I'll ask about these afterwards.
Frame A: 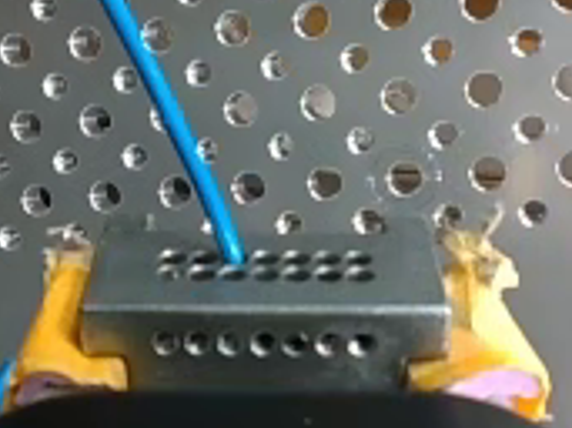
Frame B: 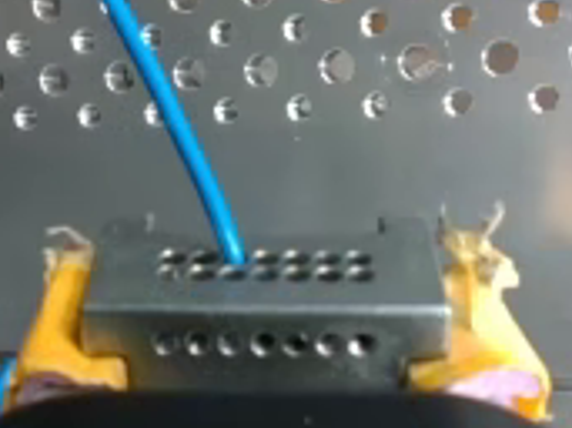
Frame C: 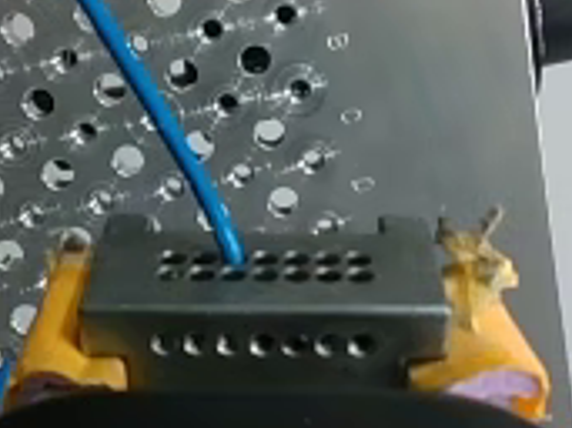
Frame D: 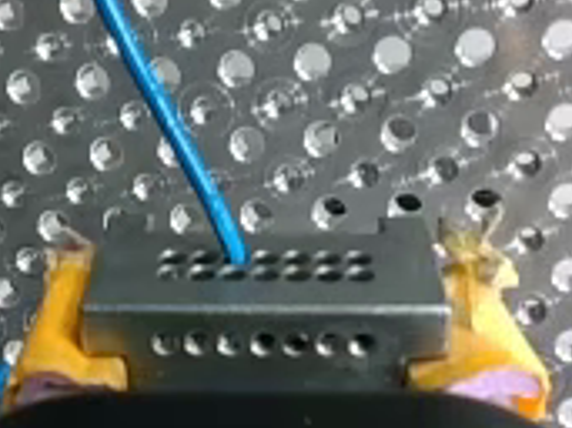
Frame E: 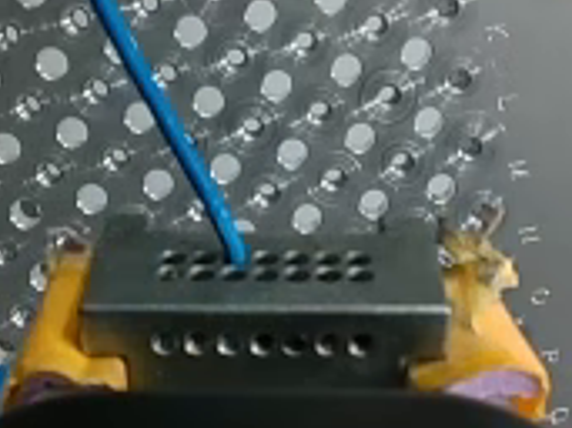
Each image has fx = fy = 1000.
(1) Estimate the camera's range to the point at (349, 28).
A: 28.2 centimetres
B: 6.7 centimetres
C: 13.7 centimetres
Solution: A
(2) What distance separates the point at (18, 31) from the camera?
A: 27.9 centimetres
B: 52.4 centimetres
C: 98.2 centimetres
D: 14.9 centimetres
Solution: A
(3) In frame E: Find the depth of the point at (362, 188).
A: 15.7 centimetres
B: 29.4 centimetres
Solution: B
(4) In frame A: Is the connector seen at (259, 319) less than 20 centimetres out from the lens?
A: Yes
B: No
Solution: A
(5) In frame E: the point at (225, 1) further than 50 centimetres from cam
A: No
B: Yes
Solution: A
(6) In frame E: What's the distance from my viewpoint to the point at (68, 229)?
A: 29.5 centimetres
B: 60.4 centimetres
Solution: A
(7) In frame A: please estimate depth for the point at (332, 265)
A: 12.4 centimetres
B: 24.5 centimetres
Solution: A
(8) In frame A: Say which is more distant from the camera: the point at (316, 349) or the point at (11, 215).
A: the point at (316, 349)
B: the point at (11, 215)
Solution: B
